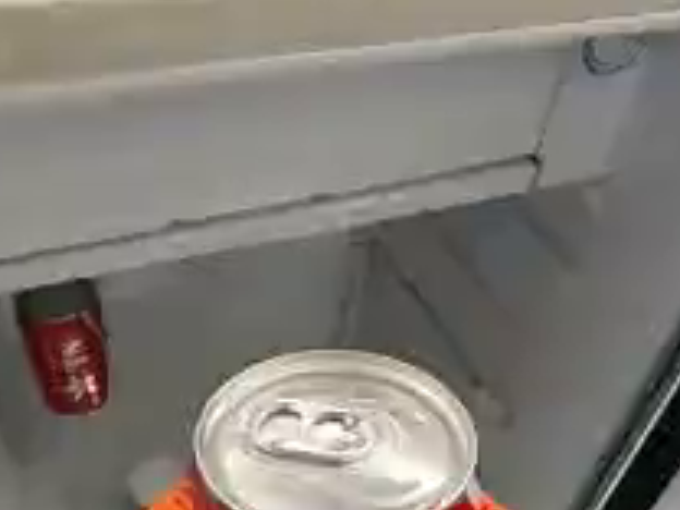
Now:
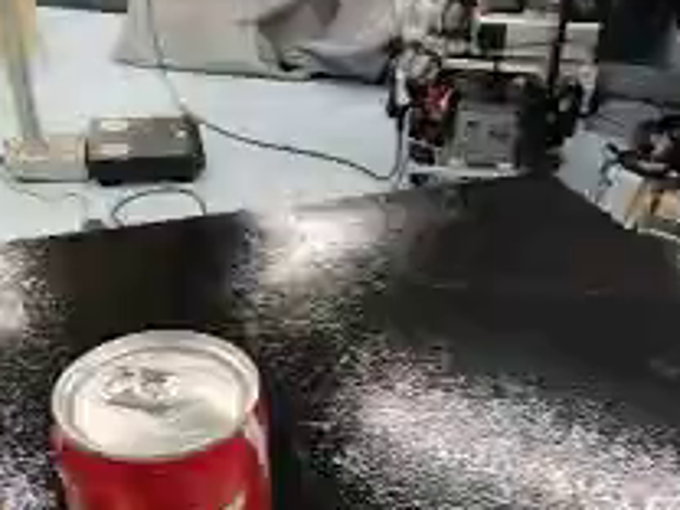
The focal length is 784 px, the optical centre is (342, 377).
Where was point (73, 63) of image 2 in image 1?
out of view
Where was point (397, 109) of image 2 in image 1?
out of view
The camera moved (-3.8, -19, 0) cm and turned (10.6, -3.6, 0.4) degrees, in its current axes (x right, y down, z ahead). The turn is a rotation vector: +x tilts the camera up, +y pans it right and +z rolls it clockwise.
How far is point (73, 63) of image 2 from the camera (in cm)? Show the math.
Same point in image 1: out of view, so can't triangulate
Estimated depth ~ 326.9 cm
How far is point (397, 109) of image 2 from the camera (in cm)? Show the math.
Same point in image 1: out of view, so can't triangulate
Estimated depth ~ 219.4 cm
